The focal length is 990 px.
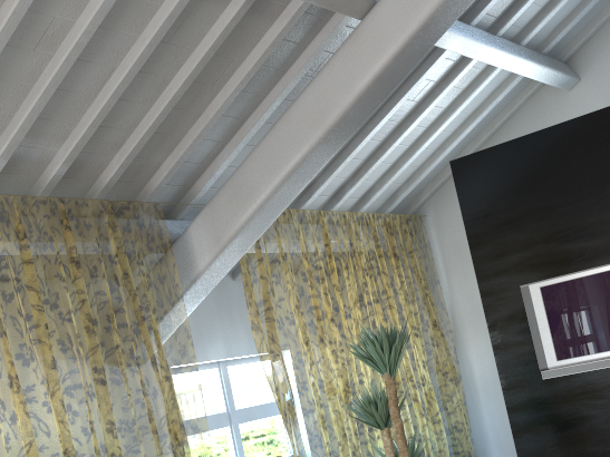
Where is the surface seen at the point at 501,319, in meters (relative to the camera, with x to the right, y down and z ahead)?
(1.34, 0.62, 6.82)

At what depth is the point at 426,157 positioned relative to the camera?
8.41 m

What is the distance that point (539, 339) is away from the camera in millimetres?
6609

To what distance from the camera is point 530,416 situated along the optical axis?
21.9 ft

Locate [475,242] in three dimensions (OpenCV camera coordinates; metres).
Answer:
(1.18, 0.10, 6.94)

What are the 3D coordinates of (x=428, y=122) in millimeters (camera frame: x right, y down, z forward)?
(964, -827, 7875)

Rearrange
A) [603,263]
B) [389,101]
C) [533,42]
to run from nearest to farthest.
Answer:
[603,263], [389,101], [533,42]

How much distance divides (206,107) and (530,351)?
2.72 m

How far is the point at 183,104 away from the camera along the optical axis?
5761 millimetres

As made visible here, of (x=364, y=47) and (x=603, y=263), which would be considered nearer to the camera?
(x=364, y=47)

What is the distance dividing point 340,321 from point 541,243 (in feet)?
25.2

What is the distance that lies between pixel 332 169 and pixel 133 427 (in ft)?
14.5

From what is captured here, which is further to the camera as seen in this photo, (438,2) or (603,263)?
(603,263)

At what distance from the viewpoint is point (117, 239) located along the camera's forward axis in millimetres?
15777

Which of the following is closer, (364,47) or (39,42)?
(39,42)

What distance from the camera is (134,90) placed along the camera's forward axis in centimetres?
540

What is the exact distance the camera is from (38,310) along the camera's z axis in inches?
560

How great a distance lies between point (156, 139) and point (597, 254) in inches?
114

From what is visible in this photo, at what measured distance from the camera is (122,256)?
15.8 metres

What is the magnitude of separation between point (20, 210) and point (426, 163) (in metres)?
4.31

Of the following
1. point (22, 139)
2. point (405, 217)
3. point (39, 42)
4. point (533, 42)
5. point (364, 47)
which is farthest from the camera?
point (405, 217)

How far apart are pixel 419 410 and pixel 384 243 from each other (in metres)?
5.94

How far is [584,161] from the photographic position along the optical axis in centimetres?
652
